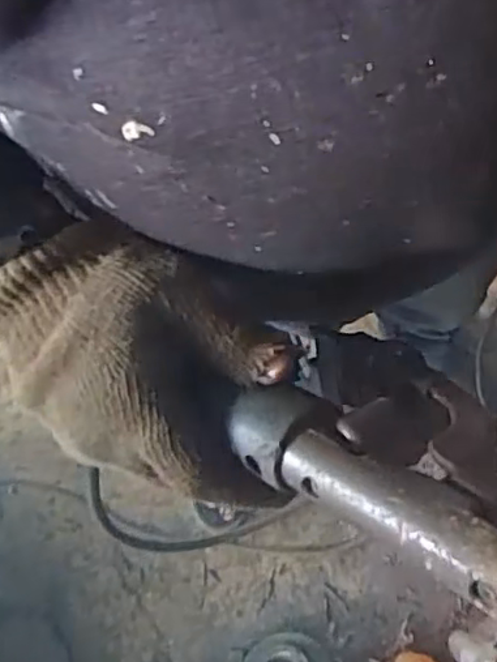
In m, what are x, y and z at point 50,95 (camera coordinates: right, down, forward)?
(-0.066, -0.079, 0.249)

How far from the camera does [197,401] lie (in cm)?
29.5

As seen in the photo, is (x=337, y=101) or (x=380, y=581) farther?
(x=380, y=581)

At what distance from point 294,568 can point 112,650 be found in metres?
0.282

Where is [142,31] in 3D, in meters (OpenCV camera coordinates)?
(-0.032, -0.091, 0.221)

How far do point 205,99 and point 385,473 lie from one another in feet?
0.442

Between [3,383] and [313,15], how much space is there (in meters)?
1.200

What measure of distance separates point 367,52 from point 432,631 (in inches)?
40.11

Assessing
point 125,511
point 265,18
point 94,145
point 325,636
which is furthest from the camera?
point 125,511

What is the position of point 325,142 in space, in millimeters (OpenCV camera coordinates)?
(26, -62, 237)

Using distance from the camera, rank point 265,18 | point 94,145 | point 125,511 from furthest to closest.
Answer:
point 125,511, point 94,145, point 265,18

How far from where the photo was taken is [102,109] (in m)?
0.242

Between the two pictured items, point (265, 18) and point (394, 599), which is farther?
point (394, 599)

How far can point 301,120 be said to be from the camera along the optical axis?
231 mm

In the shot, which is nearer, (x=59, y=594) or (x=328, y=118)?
(x=328, y=118)

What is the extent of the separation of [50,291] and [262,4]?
15.0 cm

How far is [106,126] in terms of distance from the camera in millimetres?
245

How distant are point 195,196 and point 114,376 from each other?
0.075 m

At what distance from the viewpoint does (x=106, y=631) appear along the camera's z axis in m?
1.153

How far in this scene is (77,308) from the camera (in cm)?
29.6

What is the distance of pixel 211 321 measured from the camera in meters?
0.295

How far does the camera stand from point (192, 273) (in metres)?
0.303

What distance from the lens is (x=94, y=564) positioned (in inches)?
46.85
